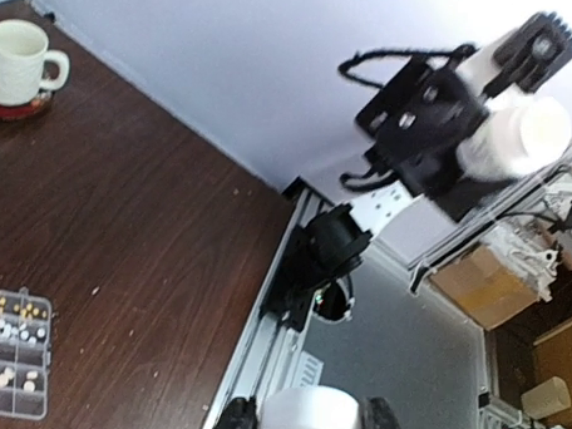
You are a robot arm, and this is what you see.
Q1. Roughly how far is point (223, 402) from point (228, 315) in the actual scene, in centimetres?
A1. 12.0 cm

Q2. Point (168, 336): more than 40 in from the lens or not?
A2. no

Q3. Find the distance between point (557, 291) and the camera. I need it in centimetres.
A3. 310.4 cm

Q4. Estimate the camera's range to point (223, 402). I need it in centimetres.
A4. 46.4 cm

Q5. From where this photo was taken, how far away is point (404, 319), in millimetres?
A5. 749 mm

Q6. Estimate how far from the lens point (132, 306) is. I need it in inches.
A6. 18.6 in

